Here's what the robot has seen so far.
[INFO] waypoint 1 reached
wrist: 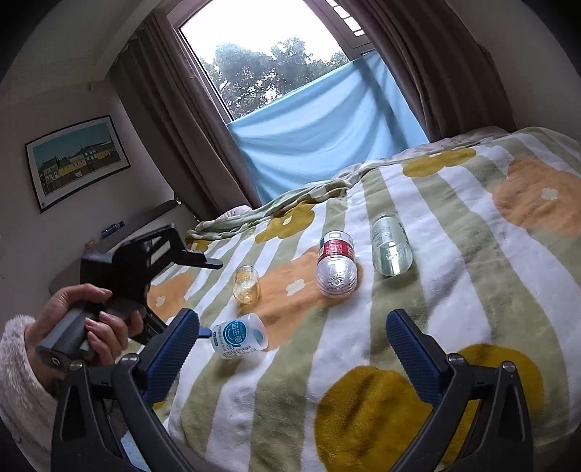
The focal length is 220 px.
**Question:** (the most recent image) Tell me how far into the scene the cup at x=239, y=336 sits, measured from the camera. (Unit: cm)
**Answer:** That's 29.7 centimeters.

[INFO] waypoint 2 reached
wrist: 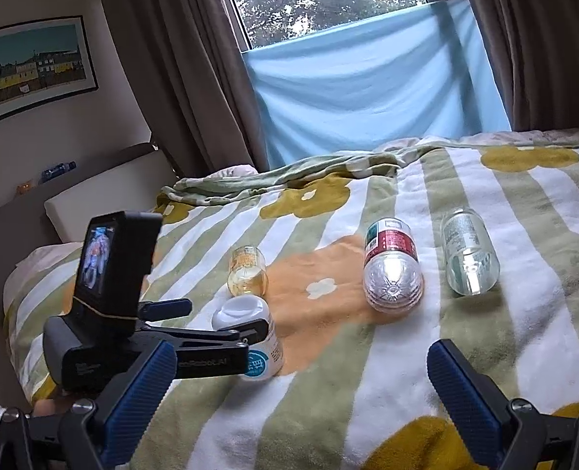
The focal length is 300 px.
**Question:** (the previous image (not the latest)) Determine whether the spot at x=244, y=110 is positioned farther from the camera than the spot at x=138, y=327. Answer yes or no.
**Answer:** yes

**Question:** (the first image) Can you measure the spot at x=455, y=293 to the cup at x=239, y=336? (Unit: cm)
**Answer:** About 29.6 centimeters, straight-line.

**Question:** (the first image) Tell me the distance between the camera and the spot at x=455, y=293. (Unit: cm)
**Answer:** That's 21.7 centimeters.

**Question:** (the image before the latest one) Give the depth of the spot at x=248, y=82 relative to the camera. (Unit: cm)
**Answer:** I'd estimate 112.4 centimeters.

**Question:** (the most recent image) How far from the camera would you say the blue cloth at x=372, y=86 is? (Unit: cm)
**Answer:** 111.4 centimeters from the camera.

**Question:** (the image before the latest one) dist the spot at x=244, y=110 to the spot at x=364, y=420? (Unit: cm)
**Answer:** Just about 154.4 centimeters.

